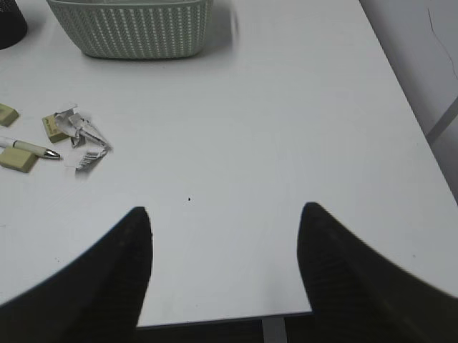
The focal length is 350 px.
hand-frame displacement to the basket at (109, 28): Left 13.6cm / up 3.9cm / forward 35.9cm
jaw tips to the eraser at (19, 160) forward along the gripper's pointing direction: 25.1cm
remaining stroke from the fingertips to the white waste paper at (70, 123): 27.8cm
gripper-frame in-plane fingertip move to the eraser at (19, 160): Left 21.8cm / down 8.5cm
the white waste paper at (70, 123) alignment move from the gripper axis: Left 16.9cm / down 5.3cm
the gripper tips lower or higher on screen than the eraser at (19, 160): Lower
